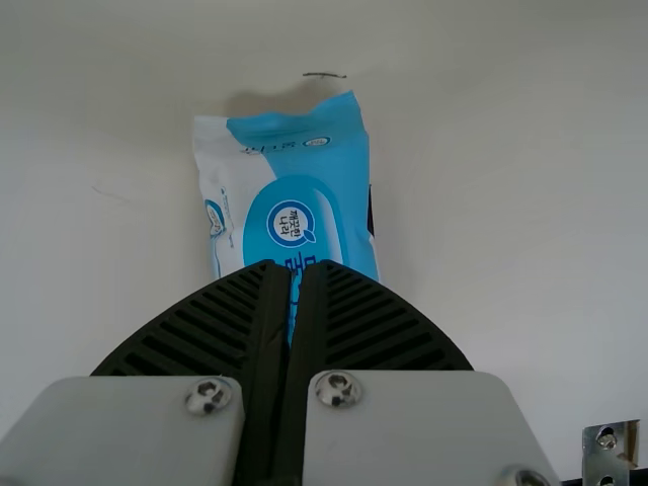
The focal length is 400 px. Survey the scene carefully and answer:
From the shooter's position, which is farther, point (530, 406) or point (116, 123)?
point (530, 406)

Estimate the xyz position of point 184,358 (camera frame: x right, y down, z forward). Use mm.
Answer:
(-29, 25, 81)

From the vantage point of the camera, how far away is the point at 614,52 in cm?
21.4

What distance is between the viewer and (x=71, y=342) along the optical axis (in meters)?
0.224

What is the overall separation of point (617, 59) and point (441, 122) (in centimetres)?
10.3

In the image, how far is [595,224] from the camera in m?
0.234

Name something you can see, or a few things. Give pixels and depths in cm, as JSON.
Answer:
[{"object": "pack", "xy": [294, 192], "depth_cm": 16.7}]

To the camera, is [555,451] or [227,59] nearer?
[227,59]

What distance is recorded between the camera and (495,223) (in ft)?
0.752

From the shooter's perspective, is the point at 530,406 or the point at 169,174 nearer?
the point at 169,174

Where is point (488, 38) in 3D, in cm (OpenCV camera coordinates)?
(8.7, -10.5, 20.8)

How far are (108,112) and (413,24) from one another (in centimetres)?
16.4

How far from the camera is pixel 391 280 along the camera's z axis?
0.760 feet

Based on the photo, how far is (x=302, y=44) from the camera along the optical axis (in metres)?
0.202

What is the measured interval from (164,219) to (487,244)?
0.184 m

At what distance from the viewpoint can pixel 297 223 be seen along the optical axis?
0.553 ft

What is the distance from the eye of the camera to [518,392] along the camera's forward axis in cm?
25.3

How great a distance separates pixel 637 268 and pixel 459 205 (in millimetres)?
124
